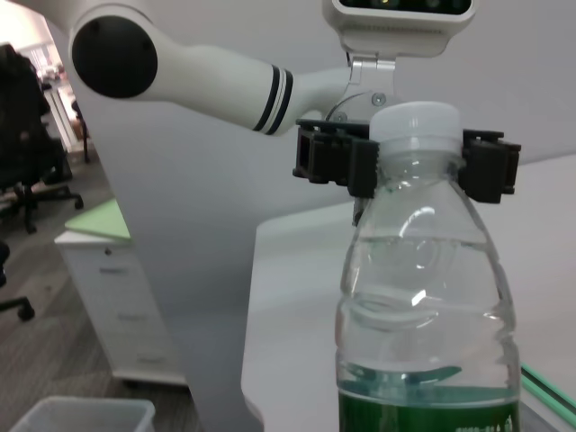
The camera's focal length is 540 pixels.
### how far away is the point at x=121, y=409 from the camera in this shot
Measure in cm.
Estimated at 136.4 cm.

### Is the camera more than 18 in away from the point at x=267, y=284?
Yes

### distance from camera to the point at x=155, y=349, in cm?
167.7 cm.

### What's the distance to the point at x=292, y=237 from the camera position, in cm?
78.9 cm.

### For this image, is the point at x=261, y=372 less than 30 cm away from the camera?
No

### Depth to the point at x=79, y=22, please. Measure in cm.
Close to 40.1 cm.

